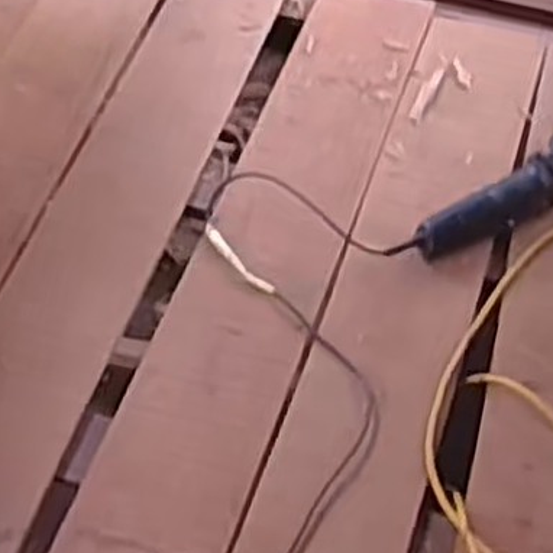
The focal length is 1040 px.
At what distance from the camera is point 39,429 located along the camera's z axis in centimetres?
133.5

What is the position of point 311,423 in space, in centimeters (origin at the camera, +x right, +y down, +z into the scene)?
(4.5, 17.8, 128.6)

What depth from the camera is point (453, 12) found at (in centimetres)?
162.8

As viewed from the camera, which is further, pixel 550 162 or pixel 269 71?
pixel 269 71

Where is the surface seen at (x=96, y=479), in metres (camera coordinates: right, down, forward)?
(-0.211, 0.239, 1.285)

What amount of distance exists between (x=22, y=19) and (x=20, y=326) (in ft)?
1.78

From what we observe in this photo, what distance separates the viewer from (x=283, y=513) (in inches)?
48.50

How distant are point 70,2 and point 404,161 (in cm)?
61.8

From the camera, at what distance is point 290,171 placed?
1489 mm

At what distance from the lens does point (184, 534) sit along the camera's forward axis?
1233 mm

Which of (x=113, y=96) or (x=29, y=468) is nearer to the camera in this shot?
(x=29, y=468)

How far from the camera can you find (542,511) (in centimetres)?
119.7

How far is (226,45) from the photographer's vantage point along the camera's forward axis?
63.91 inches

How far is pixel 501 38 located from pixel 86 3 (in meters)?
0.67

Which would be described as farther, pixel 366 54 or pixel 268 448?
pixel 366 54

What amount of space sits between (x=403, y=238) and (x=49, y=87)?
0.60 metres

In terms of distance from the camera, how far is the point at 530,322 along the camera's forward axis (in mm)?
1340

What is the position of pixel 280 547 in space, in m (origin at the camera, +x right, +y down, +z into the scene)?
(0.007, 0.308, 1.215)

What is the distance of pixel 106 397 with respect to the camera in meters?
1.35

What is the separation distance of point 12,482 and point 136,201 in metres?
0.41

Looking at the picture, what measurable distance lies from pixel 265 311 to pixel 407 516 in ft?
1.07
